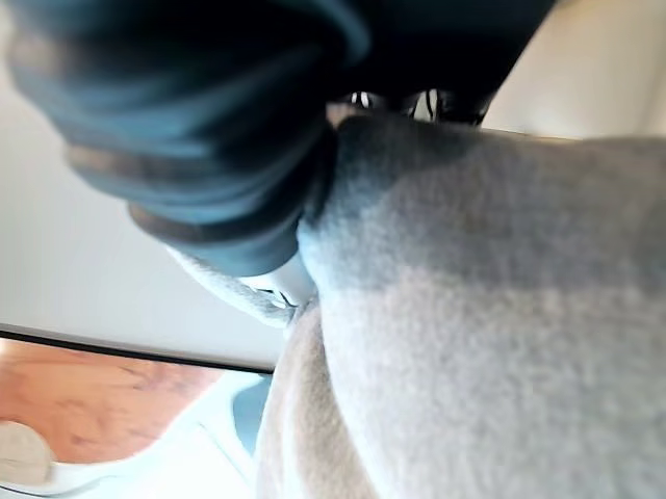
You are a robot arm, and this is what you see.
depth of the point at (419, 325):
0.07 metres
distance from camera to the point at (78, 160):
0.06 metres
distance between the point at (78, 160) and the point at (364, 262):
0.06 metres
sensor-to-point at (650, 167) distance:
0.06 metres
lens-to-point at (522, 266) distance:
0.07 metres
